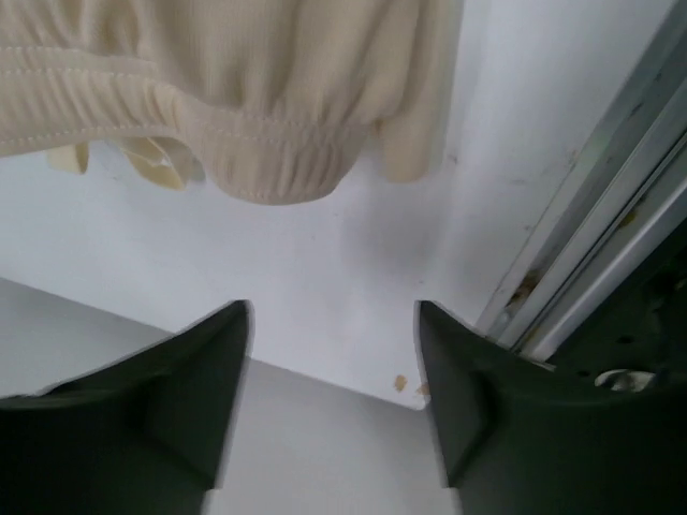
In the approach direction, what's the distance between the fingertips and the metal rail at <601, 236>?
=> Approximately 0.027 metres.
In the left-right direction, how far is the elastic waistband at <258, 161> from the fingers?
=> Maybe 0.019 metres left.
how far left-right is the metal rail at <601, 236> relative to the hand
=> About 0.104 metres right.
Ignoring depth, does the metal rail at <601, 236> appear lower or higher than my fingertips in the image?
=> The metal rail at <601, 236> is higher in the image.
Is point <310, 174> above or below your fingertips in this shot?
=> In the shot, point <310, 174> is above the fingertips.
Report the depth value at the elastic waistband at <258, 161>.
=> Roughly 0.118 metres.
